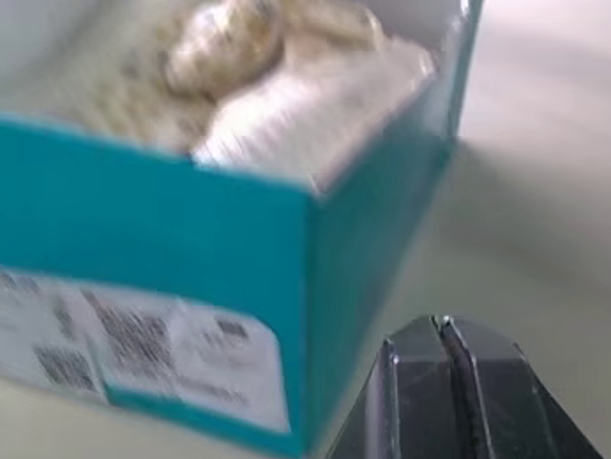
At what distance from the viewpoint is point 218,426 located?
7.62 inches

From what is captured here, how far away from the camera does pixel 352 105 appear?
216 mm

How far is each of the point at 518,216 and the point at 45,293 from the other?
188mm

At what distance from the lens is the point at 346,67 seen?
9.32 inches

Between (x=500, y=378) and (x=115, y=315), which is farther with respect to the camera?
(x=115, y=315)

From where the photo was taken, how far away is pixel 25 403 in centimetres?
20.9

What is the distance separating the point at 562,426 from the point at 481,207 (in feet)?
0.76

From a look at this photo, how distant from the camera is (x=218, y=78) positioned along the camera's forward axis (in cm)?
24.7

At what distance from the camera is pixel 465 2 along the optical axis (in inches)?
10.99

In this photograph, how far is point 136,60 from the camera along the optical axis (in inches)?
10.00

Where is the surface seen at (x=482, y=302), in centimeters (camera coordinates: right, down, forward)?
(6.4, 2.6, 24.4)

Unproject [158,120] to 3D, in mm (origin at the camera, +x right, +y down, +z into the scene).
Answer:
(-47, -35, 237)

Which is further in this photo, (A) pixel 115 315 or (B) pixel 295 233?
(A) pixel 115 315

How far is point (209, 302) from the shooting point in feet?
0.54

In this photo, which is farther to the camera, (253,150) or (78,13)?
(78,13)

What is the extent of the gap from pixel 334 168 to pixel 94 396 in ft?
0.34

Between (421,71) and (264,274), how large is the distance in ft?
0.39

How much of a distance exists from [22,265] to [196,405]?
5.7cm

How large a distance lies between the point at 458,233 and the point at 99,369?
0.15 metres

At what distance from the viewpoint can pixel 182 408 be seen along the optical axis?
19.4cm

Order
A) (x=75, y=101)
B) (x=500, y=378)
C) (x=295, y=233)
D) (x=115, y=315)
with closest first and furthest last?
(x=500, y=378) < (x=295, y=233) < (x=115, y=315) < (x=75, y=101)

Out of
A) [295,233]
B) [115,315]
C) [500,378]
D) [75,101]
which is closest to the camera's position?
[500,378]

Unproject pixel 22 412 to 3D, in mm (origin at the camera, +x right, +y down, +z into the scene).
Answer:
(-81, 53, 205)
